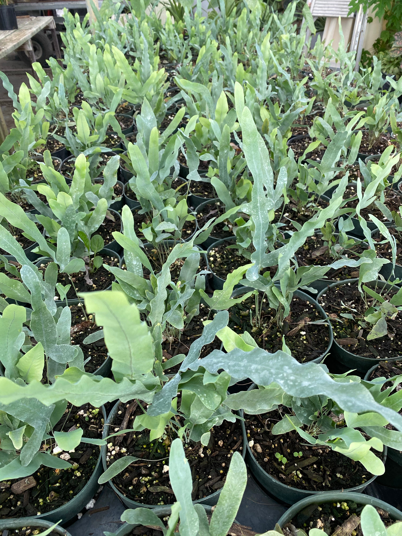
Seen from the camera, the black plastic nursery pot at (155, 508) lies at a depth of 52.9 centimetres.
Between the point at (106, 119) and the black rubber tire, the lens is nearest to the point at (106, 119).
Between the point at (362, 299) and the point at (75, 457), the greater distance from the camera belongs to the point at (362, 299).
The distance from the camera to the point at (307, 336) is 76.5 centimetres.
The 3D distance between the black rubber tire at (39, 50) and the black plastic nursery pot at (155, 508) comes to 264.8 centimetres.
